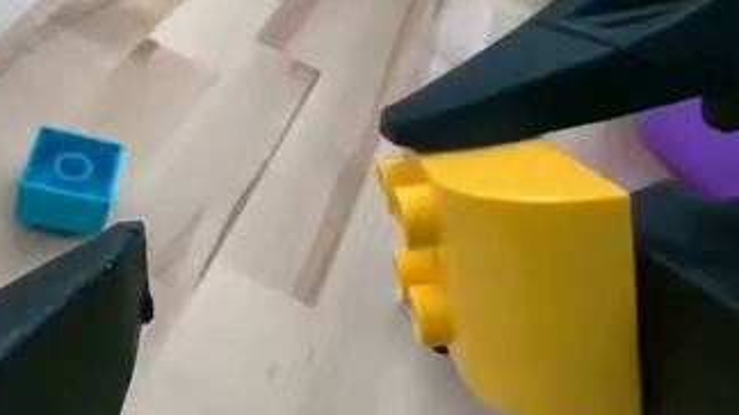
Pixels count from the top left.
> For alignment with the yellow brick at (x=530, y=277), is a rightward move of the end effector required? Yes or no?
yes
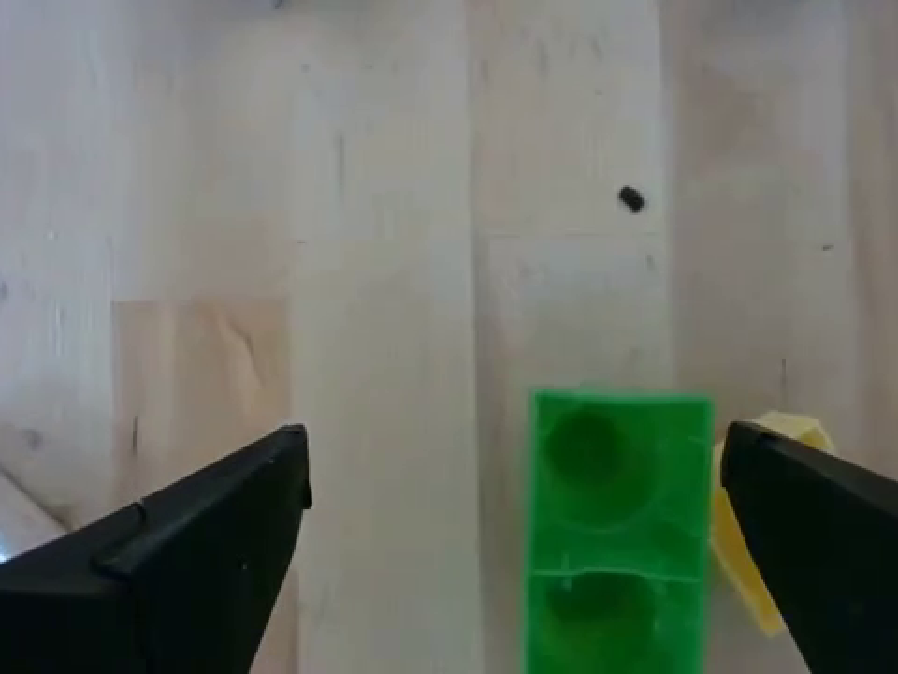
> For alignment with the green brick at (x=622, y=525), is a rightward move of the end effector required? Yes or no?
yes
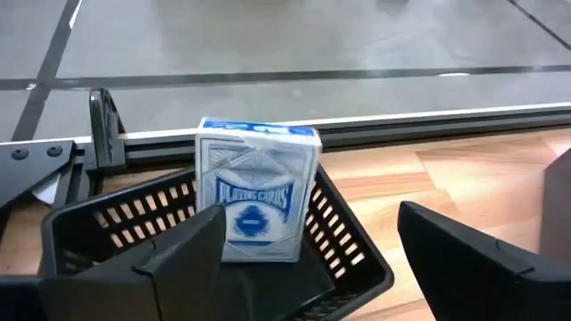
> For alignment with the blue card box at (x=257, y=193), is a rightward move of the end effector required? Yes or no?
no
